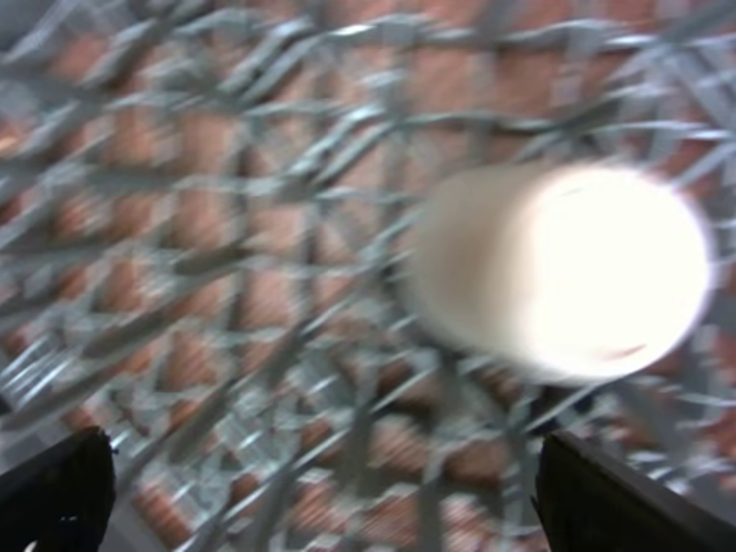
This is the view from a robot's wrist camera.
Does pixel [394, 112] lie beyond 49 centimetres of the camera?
No.
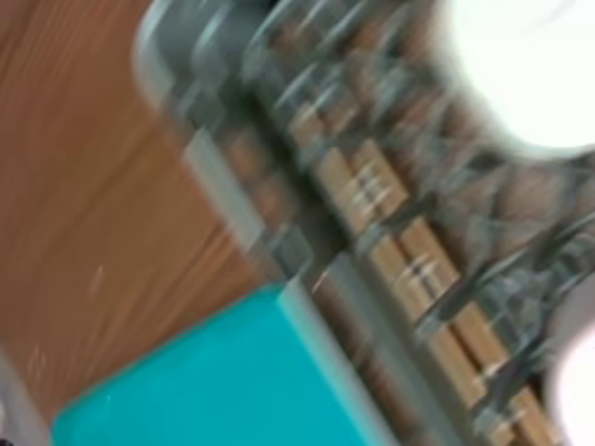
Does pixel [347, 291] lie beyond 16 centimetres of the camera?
Yes.
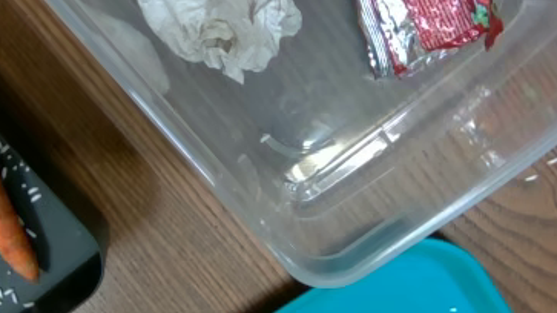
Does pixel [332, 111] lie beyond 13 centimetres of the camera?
Yes.
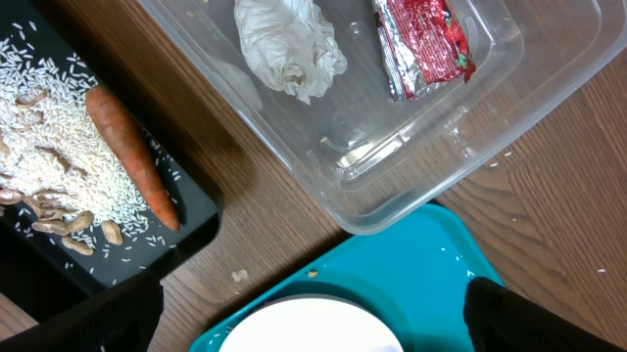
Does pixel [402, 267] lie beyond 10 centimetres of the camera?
Yes.
